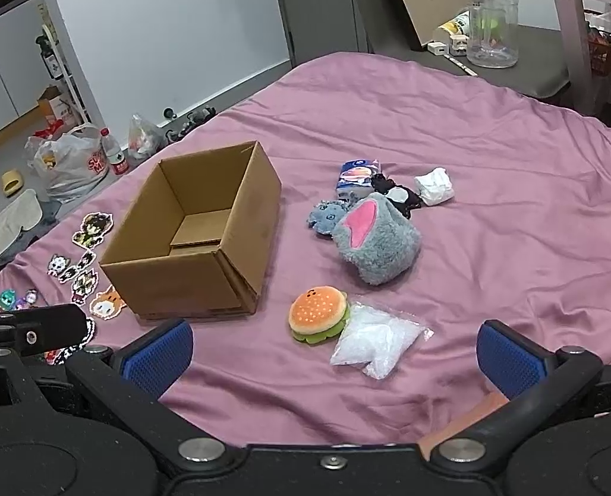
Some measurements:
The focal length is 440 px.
the surface at (77,379) z distance from camera - 7.7 centimetres
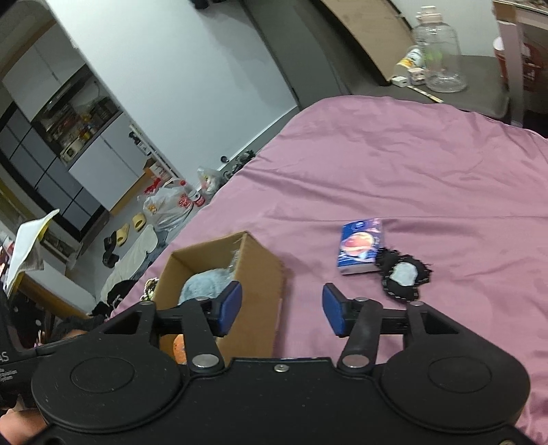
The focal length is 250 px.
the surface at (247,51) z distance from camera - 126.1 centimetres
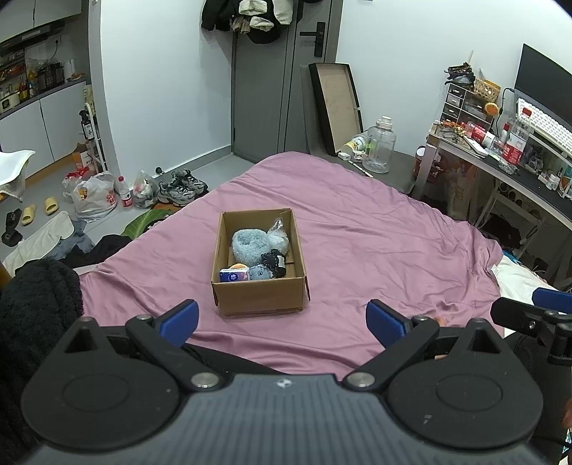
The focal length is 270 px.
the surface at (385,164) z distance from camera - 96.6 centimetres
